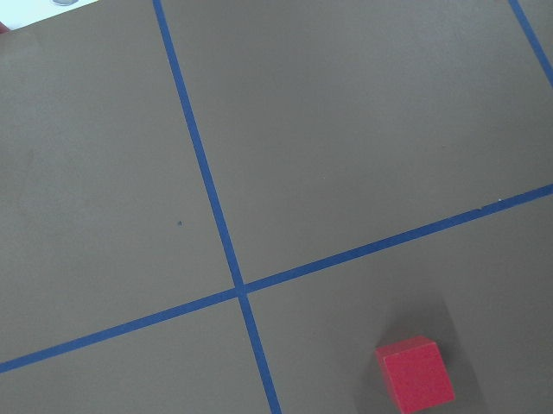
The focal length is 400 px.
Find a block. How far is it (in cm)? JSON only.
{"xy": [417, 381], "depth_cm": 35.3}
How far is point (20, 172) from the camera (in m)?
0.472
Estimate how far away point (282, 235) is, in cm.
43.7
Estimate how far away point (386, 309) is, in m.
0.416
